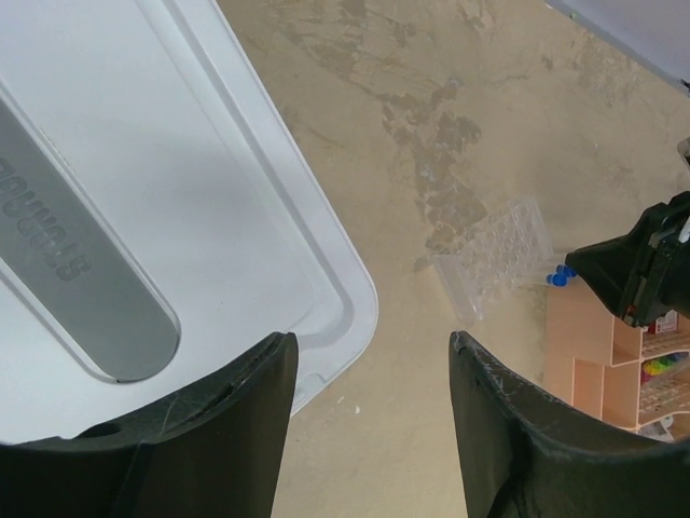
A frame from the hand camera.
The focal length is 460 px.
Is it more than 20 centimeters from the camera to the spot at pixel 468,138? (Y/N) Y.
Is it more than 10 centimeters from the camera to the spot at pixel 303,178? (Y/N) Y.
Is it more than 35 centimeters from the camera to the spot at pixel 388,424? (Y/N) Y.
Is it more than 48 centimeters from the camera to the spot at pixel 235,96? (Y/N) N.
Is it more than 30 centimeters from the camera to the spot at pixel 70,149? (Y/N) N.
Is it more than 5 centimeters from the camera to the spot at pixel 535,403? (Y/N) Y.
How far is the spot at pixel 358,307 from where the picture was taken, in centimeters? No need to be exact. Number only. 24
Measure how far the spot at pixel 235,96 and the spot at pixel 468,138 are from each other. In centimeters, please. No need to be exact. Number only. 33
